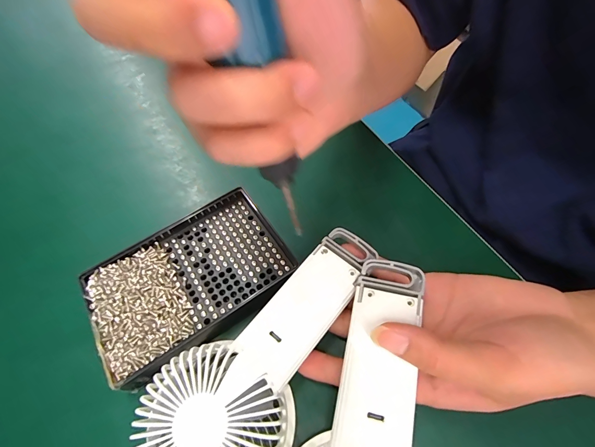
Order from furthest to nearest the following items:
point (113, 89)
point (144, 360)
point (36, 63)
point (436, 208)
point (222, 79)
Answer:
point (36, 63)
point (113, 89)
point (436, 208)
point (144, 360)
point (222, 79)

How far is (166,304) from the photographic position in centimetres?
22.2

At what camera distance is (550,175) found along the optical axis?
0.280 m

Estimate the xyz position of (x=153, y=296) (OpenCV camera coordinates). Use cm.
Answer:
(-10.1, 5.1, 22.3)

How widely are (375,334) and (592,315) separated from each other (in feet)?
0.407

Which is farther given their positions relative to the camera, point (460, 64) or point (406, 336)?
point (460, 64)

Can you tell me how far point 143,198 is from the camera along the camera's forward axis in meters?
0.290

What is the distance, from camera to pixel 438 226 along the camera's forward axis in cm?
24.6

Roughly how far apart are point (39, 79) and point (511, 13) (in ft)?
1.668

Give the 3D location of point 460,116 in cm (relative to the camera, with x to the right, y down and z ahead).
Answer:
(16.8, -11.0, 32.7)

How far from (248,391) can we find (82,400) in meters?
0.135

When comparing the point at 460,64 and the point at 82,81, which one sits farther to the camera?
the point at 82,81

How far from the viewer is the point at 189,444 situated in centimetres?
16.1

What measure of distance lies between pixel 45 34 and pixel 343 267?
55.9cm

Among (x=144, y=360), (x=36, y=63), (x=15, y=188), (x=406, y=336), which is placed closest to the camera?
(x=406, y=336)

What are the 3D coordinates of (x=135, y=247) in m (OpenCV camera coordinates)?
(-0.122, 0.018, 0.240)

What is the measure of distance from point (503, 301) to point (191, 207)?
250mm

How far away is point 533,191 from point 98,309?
37.0 cm

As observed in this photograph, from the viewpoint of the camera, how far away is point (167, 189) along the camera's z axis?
0.966 ft

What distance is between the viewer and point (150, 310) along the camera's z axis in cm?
21.7

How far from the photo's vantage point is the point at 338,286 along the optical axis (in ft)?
0.667

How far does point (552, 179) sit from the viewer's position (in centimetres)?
28.0

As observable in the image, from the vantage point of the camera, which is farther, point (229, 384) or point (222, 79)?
point (229, 384)
